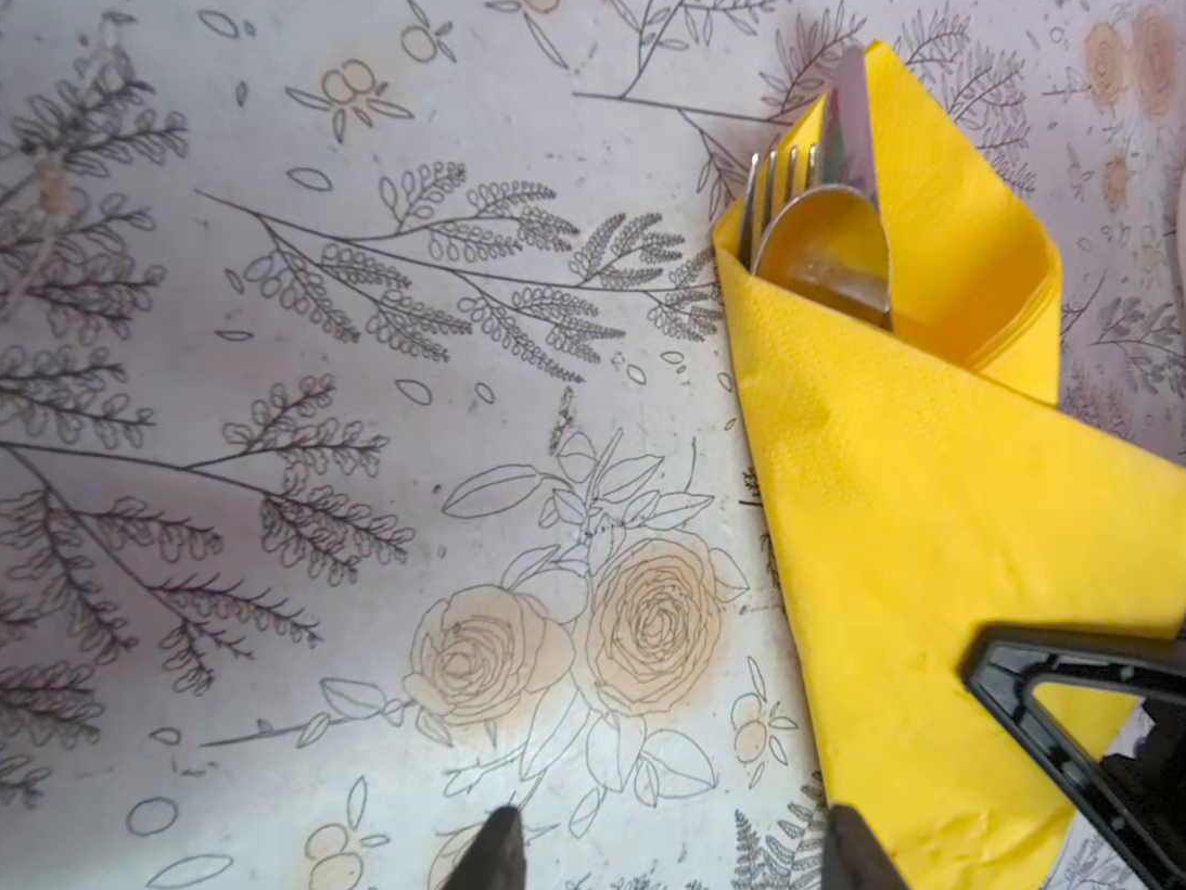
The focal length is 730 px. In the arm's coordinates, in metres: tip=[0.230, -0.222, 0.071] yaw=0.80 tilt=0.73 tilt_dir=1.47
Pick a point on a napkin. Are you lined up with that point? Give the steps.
Napkin: at (958, 511)
Where the gripper would land if lowered vertically: (491, 695)
Error right in the image ≈ 0.091 m
Error up in the image ≈ 0.031 m
Image right, in the arm's axes = (cos(yaw), sin(yaw)) = (cos(0.80), sin(0.80)) = (0.697, 0.717)
Image up, in the arm's axes = (-sin(yaw), cos(yaw)) = (-0.717, 0.697)
Move = error right · image right + error up · image up = 0.091 · (0.697, 0.717) + 0.031 · (-0.717, 0.697) = (0.041, 0.087) m
New position = tip + move = (0.230, -0.222) + (0.041, 0.087) = (0.271, -0.135) m
Length of the move = √(0.041² + 0.087²) = 0.096 m
Lined up (within 0.02 m)? 0.096 ≥ 0.02, so no
